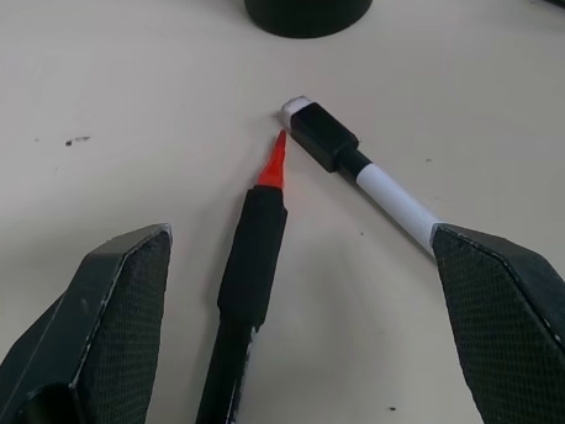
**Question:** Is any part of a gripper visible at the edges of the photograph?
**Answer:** Yes, it is.

**Question:** In terms of distance to the camera, which is greater: the spot at (343, 358) or the spot at (104, 295)?
**Answer:** spot at (343, 358)

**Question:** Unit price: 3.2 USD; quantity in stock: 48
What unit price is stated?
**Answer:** 3.2 USD

**Question:** Next, the distance between the red-tipped marker at (241, 307) and the spot at (104, 295). Use millimeters. Leave out the unit.
**Answer:** 73

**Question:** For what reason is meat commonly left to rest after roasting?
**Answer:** Resting helps the meat retain its juices when it is carved.

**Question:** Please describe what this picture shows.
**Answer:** Two gripper fingers frame a pale surface on which lie a black pen-like object with a red tip and a black and white marker, with the base of a dark round object at the top.

